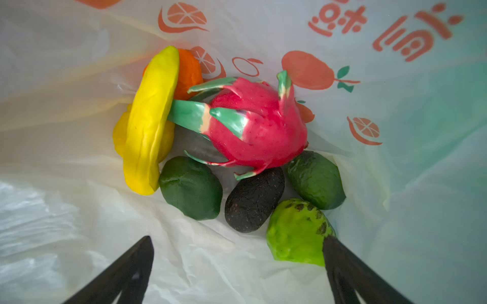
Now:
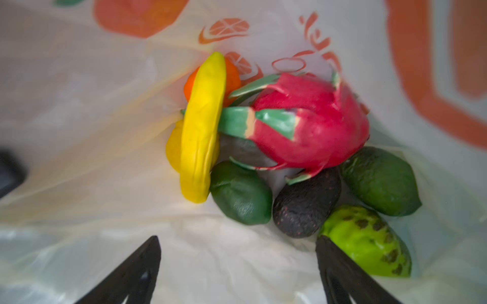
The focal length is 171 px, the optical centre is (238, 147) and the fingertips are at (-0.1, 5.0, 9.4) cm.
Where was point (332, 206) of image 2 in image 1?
[276, 202]
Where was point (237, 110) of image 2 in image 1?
[194, 105]
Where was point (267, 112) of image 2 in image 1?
[220, 111]
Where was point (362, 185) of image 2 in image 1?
[302, 181]
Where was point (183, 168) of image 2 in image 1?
[127, 156]
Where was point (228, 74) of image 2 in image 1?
[181, 69]
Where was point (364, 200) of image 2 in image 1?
[303, 195]
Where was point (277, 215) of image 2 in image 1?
[228, 211]
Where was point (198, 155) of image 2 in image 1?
[143, 144]
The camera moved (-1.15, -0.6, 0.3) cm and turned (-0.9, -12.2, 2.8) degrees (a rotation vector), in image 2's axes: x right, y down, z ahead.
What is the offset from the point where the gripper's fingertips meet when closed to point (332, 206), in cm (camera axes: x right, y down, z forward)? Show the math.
Match in image 1: (276, 202)
Lens distortion: small
Corrected for the turn = (276, 202) rotated by (0.9, 12.2, -2.8) degrees = (319, 200)
Disparity in x = 319 - 332 = -13 px
Pixels from centre = 319 - 238 = 81 px
Depth = (focal length × move right - pixels from centre × move ahead) / disparity = (171 × (-1.15) - 81 × 0.3) / (-13) = (-196.65 - 24.3) / (-13) = -220.95 / (-13) = 17.0 cm
Right of the camera ≈ 9.4 cm
Down from the camera ≈ 5.5 cm
From the fingertips = (right, down, depth) - fingertips = (9.4, 5.5, 17.0) - (-0.1, 5.0, 9.4) = (9.5, 0.5, 7.6) cm
Between the fingers? no
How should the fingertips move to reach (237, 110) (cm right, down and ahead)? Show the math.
Match in image 1: (194, 105)
Lens distortion: small
Corrected for the turn = (194, 105) rotated by (0.9, 12.2, -2.8) degrees = (229, 105)
Disparity in x = 229 - 237 = -8 px, too small to triangulate
Depth by eye ≈ 16.6 cm
Right of the camera ≈ -0.1 cm
Down from the camera ≈ -3.3 cm
From the fingertips = (right, down, depth) - fingertips = (-0.1, -3.3, 16.6) - (-0.1, 5.0, 9.4) = (0.0, -8.3, 7.2) cm
Between the fingers? no
